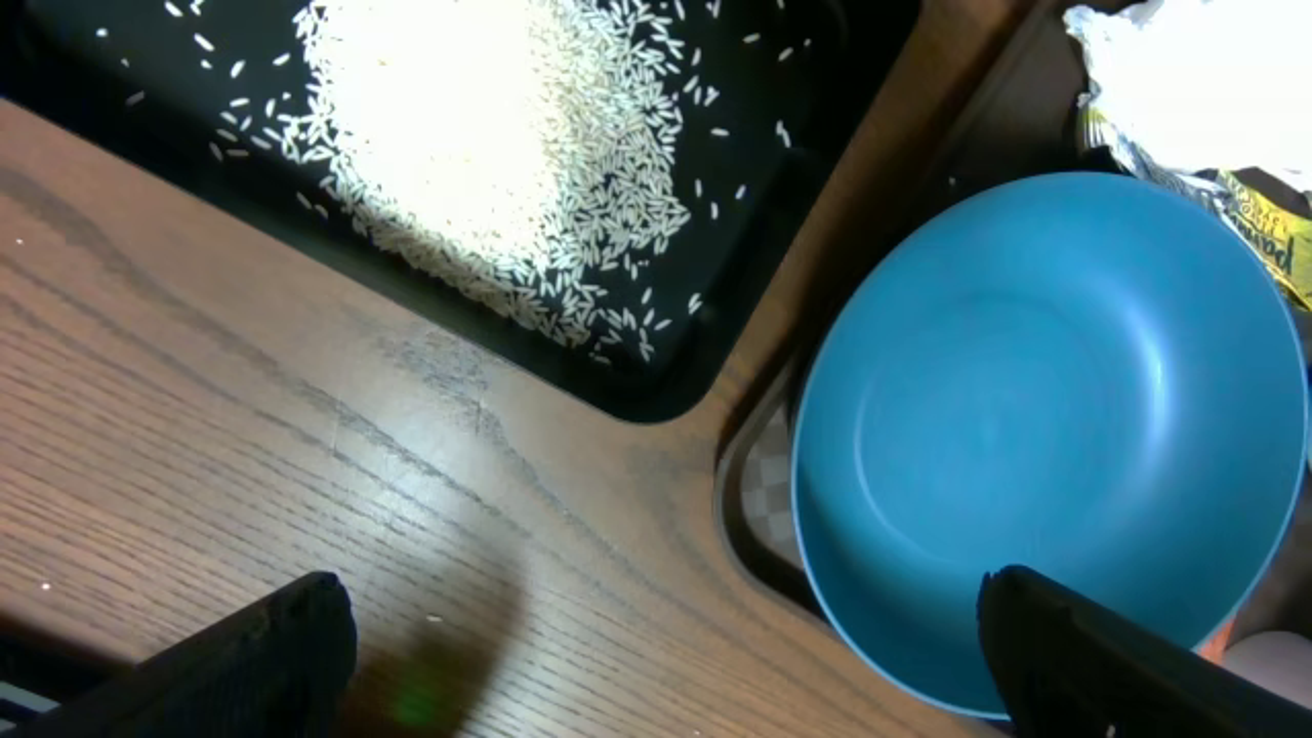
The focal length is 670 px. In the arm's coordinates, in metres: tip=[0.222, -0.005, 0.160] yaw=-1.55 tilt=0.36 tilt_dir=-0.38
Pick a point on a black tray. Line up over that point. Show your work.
Black tray: at (66, 74)
Spot straight below the gripper: (596, 411)
Offset right in the picture ≈ -0.177 m
Offset up in the picture ≈ 0.113 m
Picture right, in the arm's axes = (cos(yaw), sin(yaw)) = (cos(-1.55), sin(-1.55)) = (0.021, -1.000)
Picture up, in the arm's axes = (-sin(yaw), cos(yaw)) = (1.000, 0.021)
Move = offset right * picture right + offset up * picture up = -0.177 * (0.021, -1.000) + 0.113 * (1.000, 0.021) = (0.109, 0.179) m
Target = tip + move = (0.222, -0.005) + (0.109, 0.179) = (0.331, 0.174) m
Distance to move = sqrt(0.109^2 + 0.179^2) = 0.210 m
Lined up to begin with (within 0.02 m)? 0.210 >= 0.02, so no
